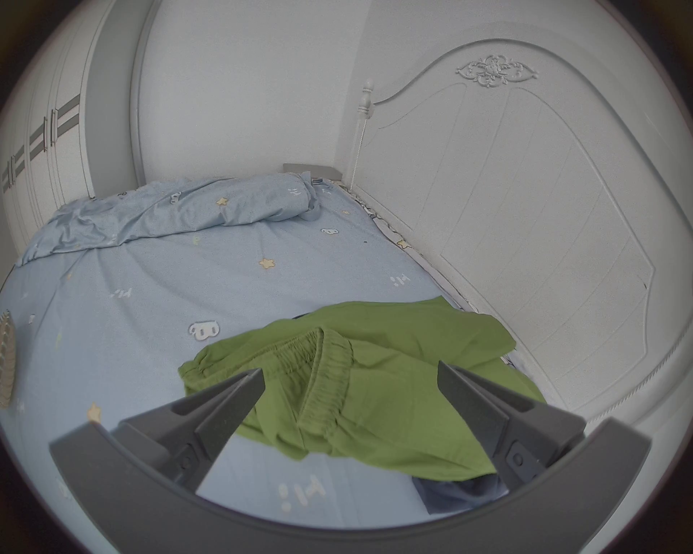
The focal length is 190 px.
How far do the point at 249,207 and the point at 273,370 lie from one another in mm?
483

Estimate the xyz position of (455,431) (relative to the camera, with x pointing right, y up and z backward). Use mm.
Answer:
(98, -137, -122)

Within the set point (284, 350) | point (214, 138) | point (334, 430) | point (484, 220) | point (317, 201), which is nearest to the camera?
point (334, 430)

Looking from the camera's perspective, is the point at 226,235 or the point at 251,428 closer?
the point at 251,428

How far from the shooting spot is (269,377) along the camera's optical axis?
164 mm

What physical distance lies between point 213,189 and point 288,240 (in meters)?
0.336

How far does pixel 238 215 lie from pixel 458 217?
1.959 ft

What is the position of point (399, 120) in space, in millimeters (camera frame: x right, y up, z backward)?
(196, 568, -538)

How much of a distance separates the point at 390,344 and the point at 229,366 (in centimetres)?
19.0

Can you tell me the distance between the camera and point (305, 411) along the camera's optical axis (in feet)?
0.455

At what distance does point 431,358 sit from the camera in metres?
0.198

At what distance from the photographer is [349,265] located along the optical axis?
0.440m

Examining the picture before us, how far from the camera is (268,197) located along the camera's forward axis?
1.710 feet

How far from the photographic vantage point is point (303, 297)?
341mm

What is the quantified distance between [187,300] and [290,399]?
0.272 meters

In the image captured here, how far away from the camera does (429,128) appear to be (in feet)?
1.421

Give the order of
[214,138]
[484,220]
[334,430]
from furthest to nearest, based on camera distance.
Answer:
1. [214,138]
2. [484,220]
3. [334,430]

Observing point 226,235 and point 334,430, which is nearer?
point 334,430

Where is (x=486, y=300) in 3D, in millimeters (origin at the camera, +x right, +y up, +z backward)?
(334, -55, -377)

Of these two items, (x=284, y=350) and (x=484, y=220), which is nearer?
(x=284, y=350)

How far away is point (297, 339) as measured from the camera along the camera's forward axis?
206 mm

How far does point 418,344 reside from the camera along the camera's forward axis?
0.213m

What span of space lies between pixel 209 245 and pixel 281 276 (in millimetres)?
223
